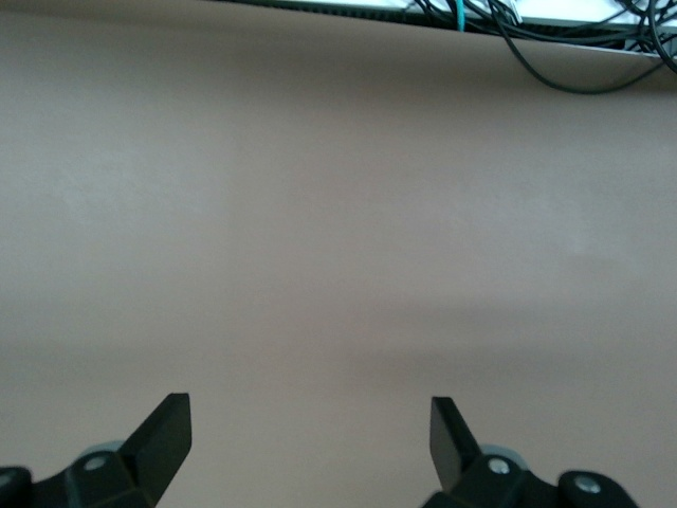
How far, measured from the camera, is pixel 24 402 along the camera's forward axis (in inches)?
19.86

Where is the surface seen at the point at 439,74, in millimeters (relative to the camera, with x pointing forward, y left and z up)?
(532, -128, 237)

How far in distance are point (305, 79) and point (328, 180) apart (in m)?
0.129

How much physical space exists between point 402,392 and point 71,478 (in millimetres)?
496

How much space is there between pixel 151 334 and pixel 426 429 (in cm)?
38.6

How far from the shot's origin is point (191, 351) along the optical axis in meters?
0.521

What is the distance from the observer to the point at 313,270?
531mm

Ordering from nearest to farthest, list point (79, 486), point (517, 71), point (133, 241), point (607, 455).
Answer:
point (79, 486) < point (133, 241) < point (517, 71) < point (607, 455)

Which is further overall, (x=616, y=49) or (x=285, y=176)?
(x=616, y=49)

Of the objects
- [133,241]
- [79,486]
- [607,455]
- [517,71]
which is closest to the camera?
[79,486]

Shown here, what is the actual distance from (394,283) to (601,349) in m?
0.321

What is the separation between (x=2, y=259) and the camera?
0.491 metres

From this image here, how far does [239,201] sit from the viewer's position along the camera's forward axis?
0.516 meters

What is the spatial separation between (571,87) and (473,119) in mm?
147

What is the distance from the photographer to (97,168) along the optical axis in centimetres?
49.6

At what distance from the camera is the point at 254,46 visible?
0.506 m

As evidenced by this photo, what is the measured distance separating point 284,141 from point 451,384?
394 mm

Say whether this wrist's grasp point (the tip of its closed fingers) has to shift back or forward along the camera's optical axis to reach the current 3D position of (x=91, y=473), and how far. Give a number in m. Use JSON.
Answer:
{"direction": "back", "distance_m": 0.063}

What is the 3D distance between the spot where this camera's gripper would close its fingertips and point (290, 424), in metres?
0.416

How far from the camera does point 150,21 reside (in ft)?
1.611

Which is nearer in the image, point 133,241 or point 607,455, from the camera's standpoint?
point 133,241

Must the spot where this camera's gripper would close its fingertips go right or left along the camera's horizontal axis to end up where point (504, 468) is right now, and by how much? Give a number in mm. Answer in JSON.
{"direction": "right", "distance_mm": 52}

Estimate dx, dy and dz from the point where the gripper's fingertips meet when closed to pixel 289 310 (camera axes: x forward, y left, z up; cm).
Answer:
(36.7, 5.6, -1.1)

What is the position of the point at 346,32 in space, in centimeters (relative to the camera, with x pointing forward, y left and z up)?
(51.7, -0.7, 28.4)

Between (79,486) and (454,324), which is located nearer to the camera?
(79,486)

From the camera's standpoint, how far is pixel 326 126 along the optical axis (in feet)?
1.711

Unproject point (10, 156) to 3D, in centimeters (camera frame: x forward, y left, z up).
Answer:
(48.5, 39.6, 11.9)
